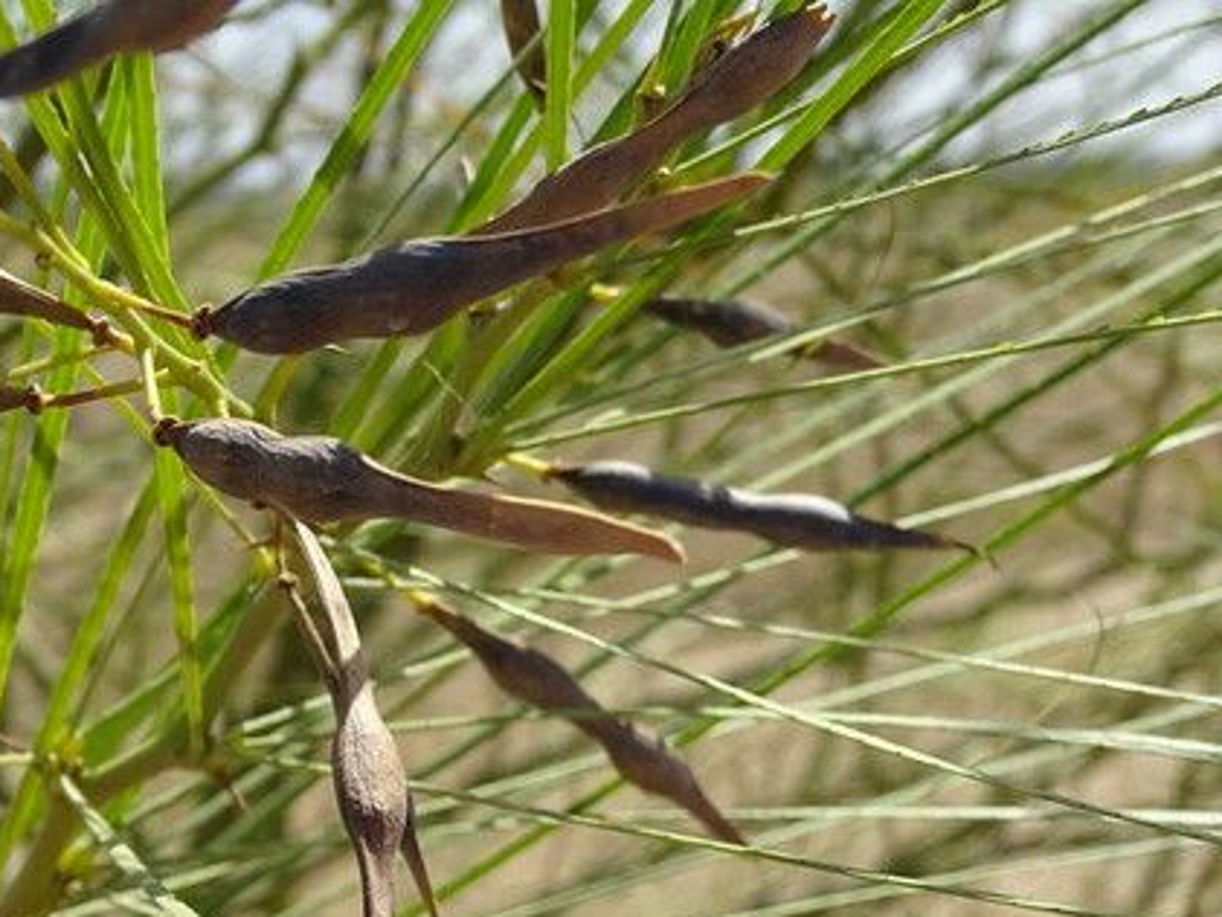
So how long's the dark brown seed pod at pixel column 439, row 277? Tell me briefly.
6.5 centimeters, roughly.
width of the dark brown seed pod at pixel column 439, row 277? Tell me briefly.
Roughly 0.9 centimeters.
